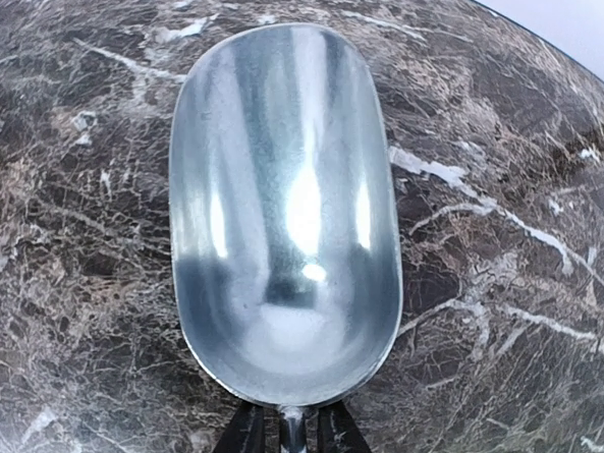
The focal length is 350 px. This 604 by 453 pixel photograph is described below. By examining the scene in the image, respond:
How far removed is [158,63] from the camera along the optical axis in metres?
0.133

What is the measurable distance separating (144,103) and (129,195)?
0.134ft

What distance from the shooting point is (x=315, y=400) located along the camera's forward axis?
0.271ft

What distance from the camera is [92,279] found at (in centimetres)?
10.9

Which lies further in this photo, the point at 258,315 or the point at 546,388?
the point at 546,388

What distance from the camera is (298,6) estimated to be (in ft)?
0.509

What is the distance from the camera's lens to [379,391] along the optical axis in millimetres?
119

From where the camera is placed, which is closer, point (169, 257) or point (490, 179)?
point (169, 257)

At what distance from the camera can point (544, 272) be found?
146 millimetres

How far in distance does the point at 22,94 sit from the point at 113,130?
59 mm

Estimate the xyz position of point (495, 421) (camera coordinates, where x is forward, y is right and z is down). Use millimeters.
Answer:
(124, 88, 87)

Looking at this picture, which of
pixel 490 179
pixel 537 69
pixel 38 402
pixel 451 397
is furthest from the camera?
pixel 537 69

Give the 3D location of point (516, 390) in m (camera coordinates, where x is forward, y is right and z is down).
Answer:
(0.129, 0.101, 0.075)

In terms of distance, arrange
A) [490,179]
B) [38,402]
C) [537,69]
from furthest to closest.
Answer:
[537,69]
[490,179]
[38,402]

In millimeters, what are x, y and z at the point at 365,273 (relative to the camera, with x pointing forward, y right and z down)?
(104, 19, 14)

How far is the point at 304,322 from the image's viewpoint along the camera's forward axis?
10.0 centimetres

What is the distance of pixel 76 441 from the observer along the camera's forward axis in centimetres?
9.3

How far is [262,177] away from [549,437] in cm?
18.9

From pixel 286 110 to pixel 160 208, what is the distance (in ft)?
0.190

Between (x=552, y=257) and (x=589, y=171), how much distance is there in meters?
0.081

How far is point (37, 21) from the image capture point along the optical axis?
0.128 meters

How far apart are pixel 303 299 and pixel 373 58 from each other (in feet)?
0.397

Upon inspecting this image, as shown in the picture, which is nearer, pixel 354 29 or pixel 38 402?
pixel 38 402
